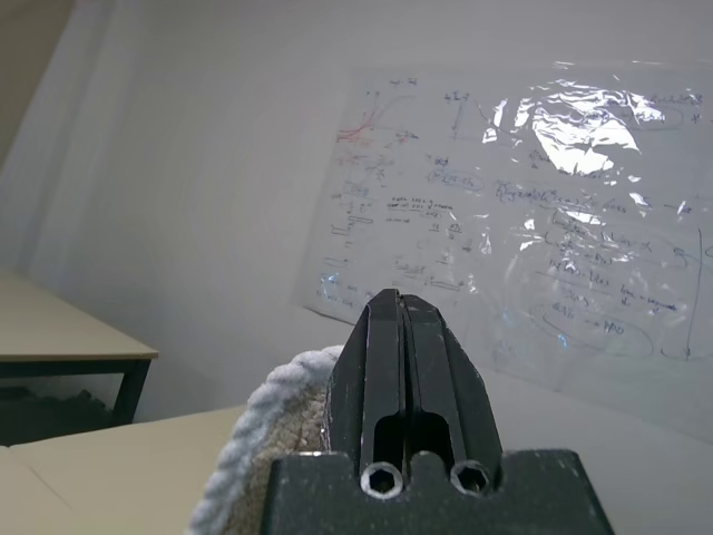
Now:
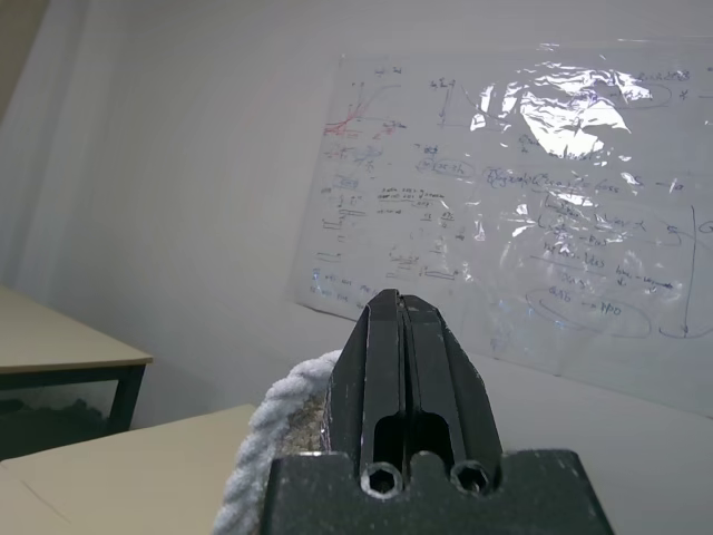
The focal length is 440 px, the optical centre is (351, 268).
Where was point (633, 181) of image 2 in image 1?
[641, 201]
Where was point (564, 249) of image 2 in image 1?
[569, 265]
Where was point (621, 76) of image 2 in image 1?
[633, 97]
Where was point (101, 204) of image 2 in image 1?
[116, 199]
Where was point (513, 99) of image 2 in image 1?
[525, 115]
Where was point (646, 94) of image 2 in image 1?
[658, 116]
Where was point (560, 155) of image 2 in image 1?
[570, 172]
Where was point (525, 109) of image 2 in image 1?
[537, 126]
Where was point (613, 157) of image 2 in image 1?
[622, 177]
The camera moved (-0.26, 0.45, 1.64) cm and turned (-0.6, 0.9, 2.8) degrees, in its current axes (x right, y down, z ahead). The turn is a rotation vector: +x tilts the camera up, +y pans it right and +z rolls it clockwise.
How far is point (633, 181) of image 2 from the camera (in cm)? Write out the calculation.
In image 1: (641, 201)
Lens distortion: small
Without the rotation = (641, 201) rotated by (0.6, -0.9, -2.8) degrees = (628, 183)
Disparity in x = 628 - 633 = -5 px, too small to triangulate
Depth by eye ~ 114.5 cm
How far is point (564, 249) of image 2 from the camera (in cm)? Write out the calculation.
In image 1: (569, 265)
Lens distortion: small
Without the rotation = (569, 265) rotated by (0.6, -0.9, -2.8) degrees = (560, 250)
Disparity in x = 560 - 564 = -4 px, too small to triangulate
Depth by eye ~ 119.7 cm
